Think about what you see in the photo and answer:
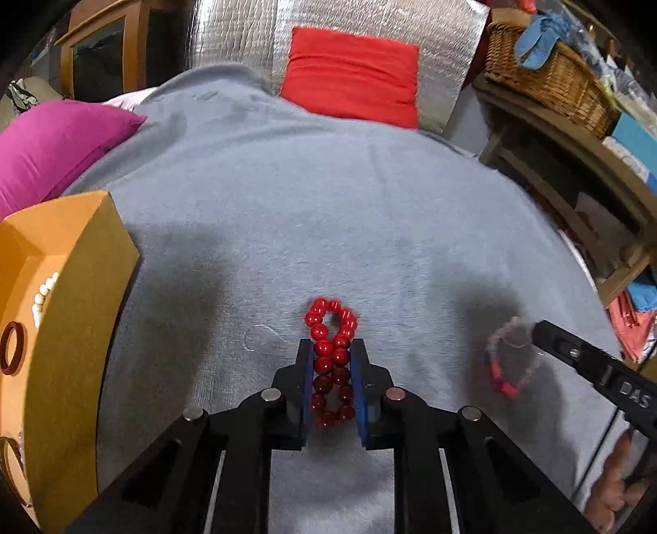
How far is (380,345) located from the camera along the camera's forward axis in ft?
0.480

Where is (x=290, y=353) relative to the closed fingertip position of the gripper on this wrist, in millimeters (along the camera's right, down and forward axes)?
(-21, 6, 7)

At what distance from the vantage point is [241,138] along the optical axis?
308 mm

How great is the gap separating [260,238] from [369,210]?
0.349 ft

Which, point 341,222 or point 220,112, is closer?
point 341,222

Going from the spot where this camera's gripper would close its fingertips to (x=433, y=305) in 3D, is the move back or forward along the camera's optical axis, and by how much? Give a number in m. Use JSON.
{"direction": "forward", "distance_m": 0.040}

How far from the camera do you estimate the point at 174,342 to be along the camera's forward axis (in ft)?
0.424

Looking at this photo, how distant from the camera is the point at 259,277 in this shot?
0.166 m

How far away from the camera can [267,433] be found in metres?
0.065

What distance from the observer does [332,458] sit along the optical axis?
0.104 metres

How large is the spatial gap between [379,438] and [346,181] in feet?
0.825

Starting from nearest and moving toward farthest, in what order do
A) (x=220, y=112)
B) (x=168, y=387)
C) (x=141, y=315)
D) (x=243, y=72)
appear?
(x=168, y=387) → (x=141, y=315) → (x=220, y=112) → (x=243, y=72)

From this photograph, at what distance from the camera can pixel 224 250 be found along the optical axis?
176mm

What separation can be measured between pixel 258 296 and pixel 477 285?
18.0 cm

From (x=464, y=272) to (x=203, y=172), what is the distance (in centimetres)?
28.9

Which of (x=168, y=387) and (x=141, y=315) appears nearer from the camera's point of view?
(x=168, y=387)

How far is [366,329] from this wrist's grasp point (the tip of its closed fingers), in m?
0.033

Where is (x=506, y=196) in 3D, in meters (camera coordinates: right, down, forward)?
(0.338, -0.161, 0.370)

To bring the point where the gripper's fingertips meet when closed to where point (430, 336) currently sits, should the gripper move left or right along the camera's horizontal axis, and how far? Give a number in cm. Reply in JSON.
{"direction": "right", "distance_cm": 6.8}

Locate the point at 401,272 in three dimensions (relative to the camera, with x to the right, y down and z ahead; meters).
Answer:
(0.055, -0.007, 0.184)

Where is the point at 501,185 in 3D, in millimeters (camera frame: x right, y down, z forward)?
(358, -198, 401)

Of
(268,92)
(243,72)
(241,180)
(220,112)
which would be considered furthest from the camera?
(268,92)

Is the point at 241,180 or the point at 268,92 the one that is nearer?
the point at 241,180

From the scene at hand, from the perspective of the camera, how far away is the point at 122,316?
0.426 ft

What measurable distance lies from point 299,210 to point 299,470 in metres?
0.194

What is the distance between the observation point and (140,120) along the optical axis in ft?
0.783

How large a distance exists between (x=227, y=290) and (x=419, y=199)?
0.742 feet
